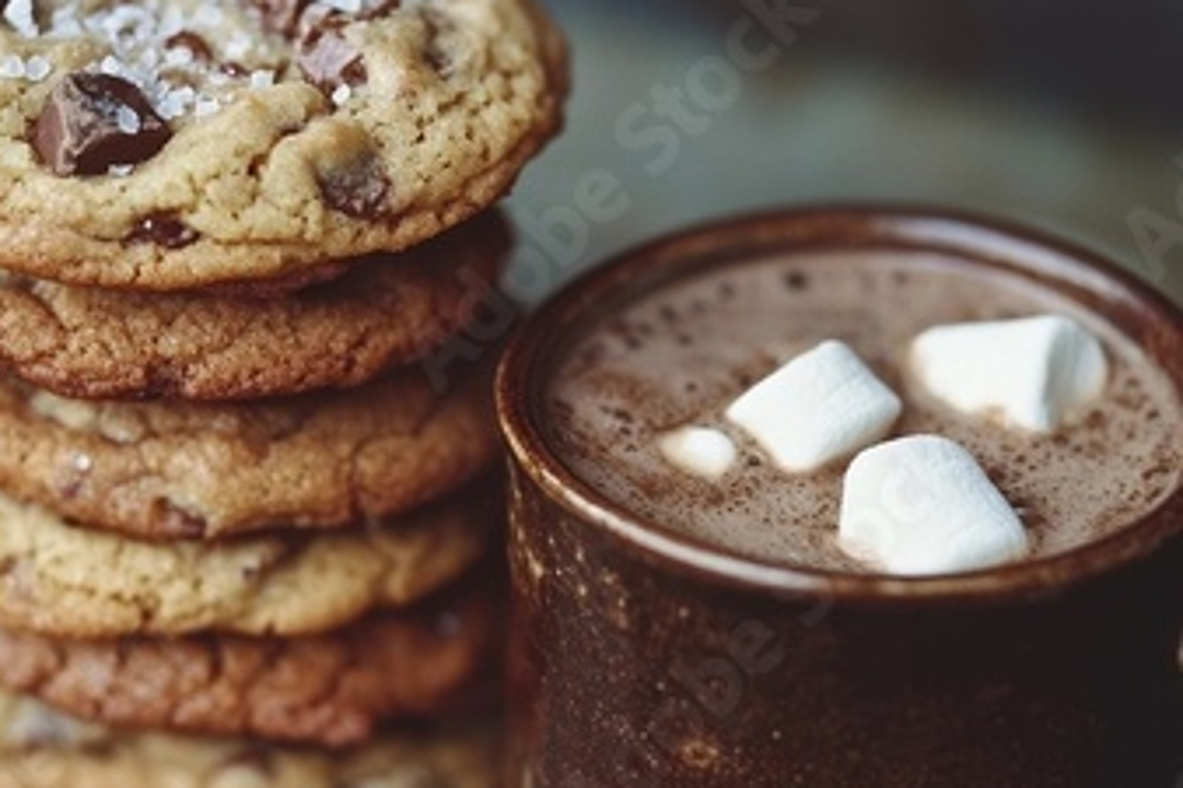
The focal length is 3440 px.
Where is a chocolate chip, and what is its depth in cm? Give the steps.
Position in the image: (96, 124)
Edge pixels: (36, 124), (169, 127)
Size in pixels = sqrt((169 - 36)^2 + (127 - 124)^2) = 133 px
Actual size ≈ 1.6 cm
Depth = focal length * actual size / size in pixels = 3440 * 1.6 / 133 = 41.4 cm
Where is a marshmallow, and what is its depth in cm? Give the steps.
Position in the image: (1013, 369)
Edge pixels: (911, 358), (1104, 376)
Size in pixels = sqrt((1104 - 911)^2 + (376 - 358)^2) = 194 px
Actual size ≈ 2.4 cm
Depth = focal length * actual size / size in pixels = 3440 * 2.4 / 194 = 42.6 cm
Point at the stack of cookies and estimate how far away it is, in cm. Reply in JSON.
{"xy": [173, 348], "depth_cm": 41.8}
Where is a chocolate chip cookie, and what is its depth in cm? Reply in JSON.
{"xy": [180, 68], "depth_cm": 43.0}
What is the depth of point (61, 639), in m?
0.45
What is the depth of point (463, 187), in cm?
42.0
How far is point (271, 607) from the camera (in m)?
0.44
